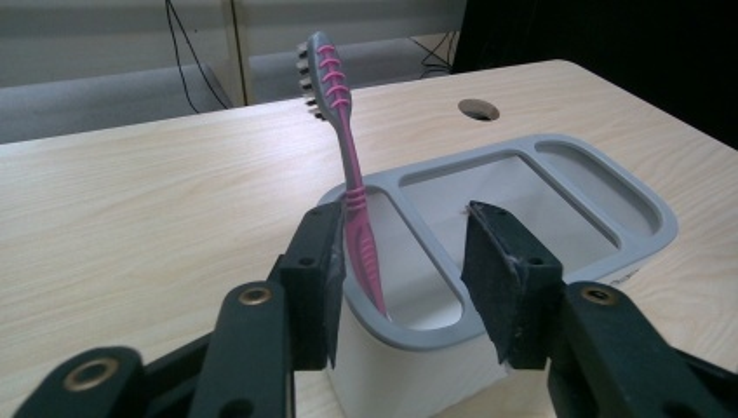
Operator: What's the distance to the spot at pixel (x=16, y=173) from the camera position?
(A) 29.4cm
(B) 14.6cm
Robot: (A) 29.4cm
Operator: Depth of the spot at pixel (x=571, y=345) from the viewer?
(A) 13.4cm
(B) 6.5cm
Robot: (B) 6.5cm
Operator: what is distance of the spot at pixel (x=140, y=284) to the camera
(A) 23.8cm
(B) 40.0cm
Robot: (A) 23.8cm
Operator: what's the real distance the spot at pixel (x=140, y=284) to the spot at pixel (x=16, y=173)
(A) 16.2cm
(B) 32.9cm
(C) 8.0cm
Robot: (A) 16.2cm
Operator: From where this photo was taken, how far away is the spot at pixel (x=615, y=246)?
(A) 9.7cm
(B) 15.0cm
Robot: (B) 15.0cm
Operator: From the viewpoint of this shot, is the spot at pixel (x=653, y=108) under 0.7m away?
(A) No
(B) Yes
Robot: (B) Yes
